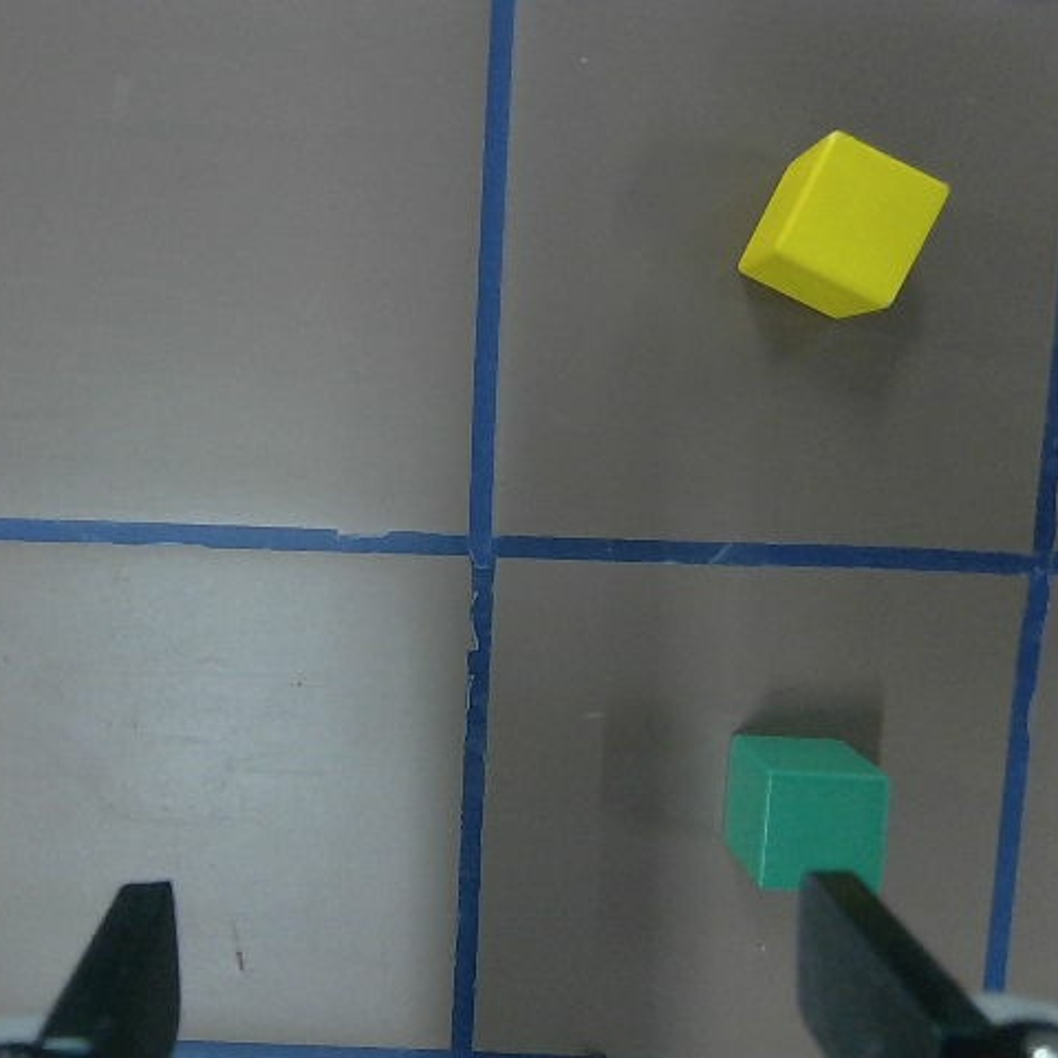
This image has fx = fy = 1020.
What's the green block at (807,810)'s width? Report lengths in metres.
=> 0.064
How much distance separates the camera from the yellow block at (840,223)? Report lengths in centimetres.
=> 38.0
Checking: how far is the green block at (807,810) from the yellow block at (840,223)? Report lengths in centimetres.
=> 22.5
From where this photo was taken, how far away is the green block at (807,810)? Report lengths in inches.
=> 15.9
